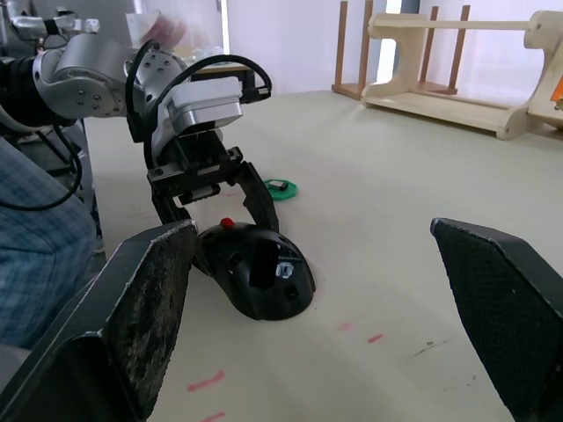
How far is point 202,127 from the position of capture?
235 millimetres

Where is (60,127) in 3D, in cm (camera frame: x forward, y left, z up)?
(34.6, 22.3, 8.2)

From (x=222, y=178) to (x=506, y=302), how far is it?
24.2cm

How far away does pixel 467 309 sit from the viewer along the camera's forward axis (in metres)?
0.086

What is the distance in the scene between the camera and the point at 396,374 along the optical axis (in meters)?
0.182

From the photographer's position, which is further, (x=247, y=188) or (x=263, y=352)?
(x=247, y=188)

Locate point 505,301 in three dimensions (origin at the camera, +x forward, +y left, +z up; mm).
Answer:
(70, -47, -19)

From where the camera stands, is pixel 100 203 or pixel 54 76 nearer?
pixel 54 76

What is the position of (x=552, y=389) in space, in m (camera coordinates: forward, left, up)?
(0.060, -0.048, -0.032)

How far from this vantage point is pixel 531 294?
2.50 inches

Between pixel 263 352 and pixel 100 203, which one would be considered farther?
pixel 100 203

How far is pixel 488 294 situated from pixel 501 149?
1.788 ft

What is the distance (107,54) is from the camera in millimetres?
293

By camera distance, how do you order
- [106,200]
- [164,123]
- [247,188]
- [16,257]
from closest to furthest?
[164,123], [247,188], [106,200], [16,257]

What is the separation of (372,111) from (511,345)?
29.02 inches

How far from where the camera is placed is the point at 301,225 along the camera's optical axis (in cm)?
31.6

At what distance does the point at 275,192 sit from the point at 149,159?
14.1 cm

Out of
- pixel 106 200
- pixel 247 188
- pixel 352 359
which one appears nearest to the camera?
pixel 352 359

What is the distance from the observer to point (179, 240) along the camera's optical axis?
0.089m

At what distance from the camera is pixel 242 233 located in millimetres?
249

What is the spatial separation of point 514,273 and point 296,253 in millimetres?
177

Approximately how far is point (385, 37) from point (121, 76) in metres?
0.598

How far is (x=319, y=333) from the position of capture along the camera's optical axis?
208 mm
